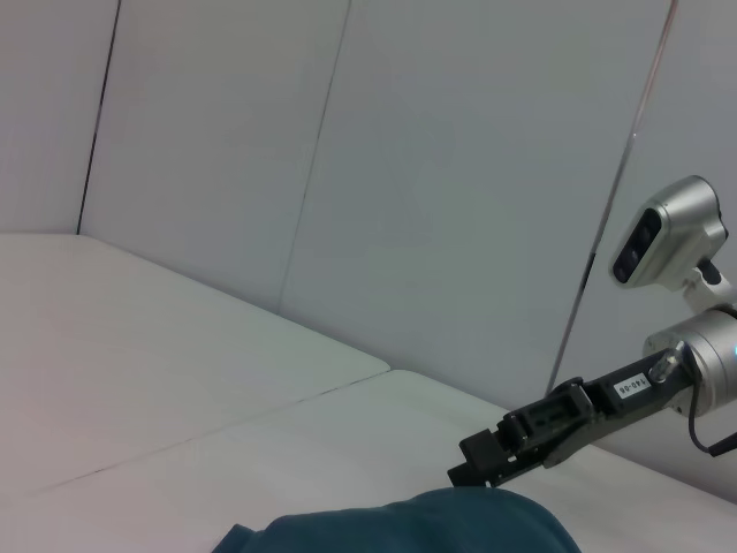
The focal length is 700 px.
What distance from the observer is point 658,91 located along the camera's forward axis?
2.400ft

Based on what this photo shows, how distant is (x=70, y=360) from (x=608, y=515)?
492mm

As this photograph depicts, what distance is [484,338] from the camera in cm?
83.3

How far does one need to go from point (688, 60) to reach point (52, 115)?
32.83 inches

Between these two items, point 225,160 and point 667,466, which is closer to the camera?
point 667,466

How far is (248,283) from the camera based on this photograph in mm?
994

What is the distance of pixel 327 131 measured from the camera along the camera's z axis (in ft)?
3.017

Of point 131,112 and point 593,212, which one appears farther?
point 131,112

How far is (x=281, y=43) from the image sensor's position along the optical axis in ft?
3.104

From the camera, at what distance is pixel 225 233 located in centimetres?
100.7

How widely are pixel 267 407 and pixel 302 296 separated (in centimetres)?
32.2

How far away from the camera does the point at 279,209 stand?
963 mm

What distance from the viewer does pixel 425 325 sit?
0.868 m

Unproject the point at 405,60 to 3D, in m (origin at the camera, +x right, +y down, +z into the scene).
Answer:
(0.056, -0.271, 0.863)

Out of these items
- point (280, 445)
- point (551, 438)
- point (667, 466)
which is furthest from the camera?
point (667, 466)

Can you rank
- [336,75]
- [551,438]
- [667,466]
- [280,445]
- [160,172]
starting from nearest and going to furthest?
[551,438], [280,445], [667,466], [336,75], [160,172]

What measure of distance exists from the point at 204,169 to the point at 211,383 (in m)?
0.444

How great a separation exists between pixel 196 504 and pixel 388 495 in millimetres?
150

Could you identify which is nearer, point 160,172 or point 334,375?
point 334,375

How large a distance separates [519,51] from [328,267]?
354 mm

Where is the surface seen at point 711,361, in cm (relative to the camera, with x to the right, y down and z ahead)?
(24.4, 5.6, 49.3)

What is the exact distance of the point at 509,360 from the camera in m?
0.821

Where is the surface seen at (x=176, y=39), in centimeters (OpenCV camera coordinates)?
(-26.6, -35.1, 102.5)
